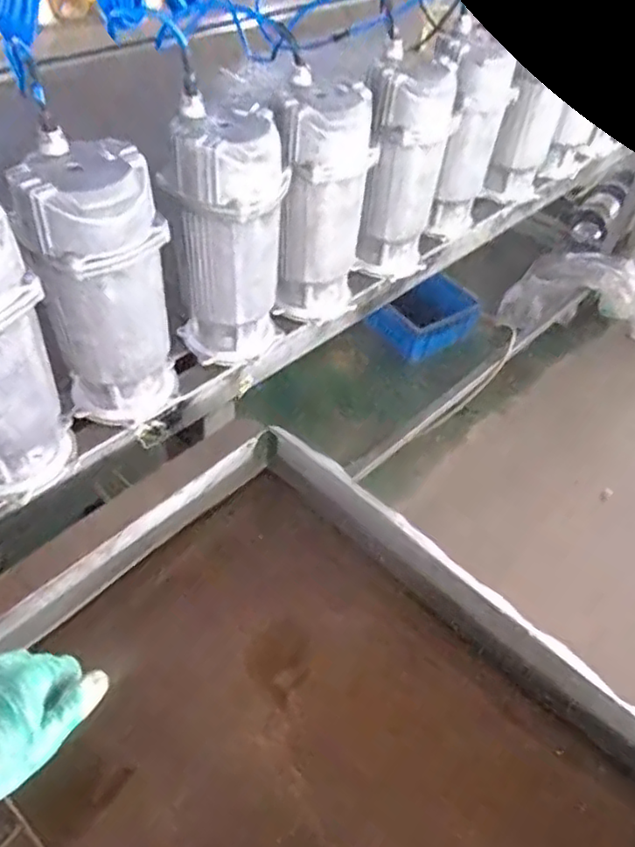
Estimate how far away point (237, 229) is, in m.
0.73
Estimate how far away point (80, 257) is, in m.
0.65
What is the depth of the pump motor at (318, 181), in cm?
86.4
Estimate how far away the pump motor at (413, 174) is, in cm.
95.0
